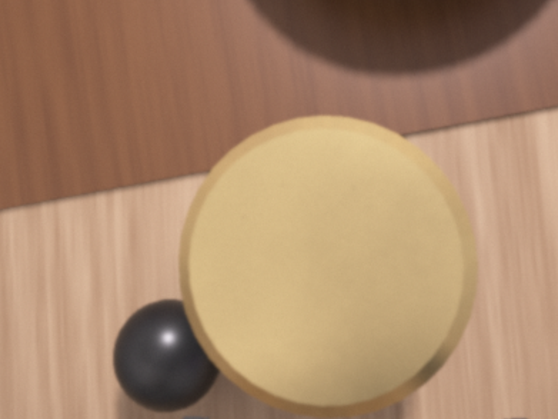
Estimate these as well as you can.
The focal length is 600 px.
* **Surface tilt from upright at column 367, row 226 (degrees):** 90 degrees
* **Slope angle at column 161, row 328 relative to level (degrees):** 38 degrees
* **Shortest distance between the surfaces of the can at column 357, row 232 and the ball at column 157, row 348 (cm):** 1.9 cm
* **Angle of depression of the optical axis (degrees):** 82 degrees
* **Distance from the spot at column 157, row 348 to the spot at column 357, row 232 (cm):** 10.8 cm
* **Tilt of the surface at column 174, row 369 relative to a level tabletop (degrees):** 24 degrees
